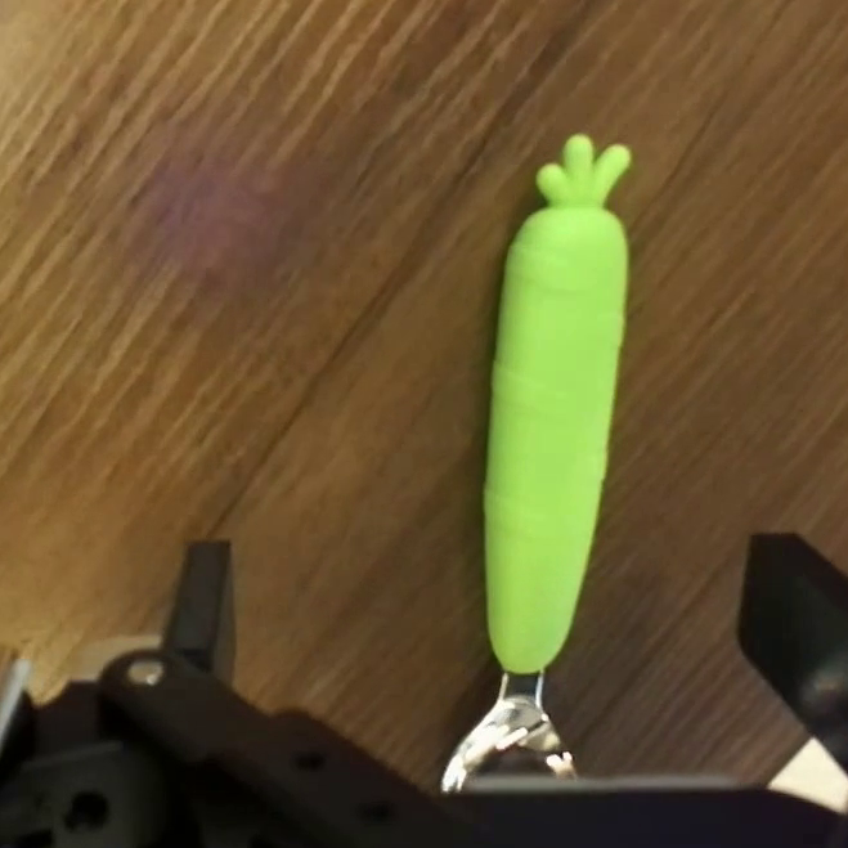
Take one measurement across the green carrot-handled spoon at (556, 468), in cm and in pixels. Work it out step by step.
Real size: about 2.2 cm
Edge pixels: (488, 460), (605, 474)
Apparent size = sqrt((605 - 488)^2 + (474 - 460)^2) = 118 px
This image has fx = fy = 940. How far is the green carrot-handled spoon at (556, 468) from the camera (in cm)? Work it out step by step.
Distance = focal length * real size / apparent size = 940 * 2.2 / 118 = 17.5 cm
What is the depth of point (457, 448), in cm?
17.8
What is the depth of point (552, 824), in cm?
8.9
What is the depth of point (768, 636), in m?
0.150
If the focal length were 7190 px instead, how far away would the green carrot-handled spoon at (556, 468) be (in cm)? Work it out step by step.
Distance = focal length * real size / apparent size = 7190 * 2.2 / 118 = 134.1 cm
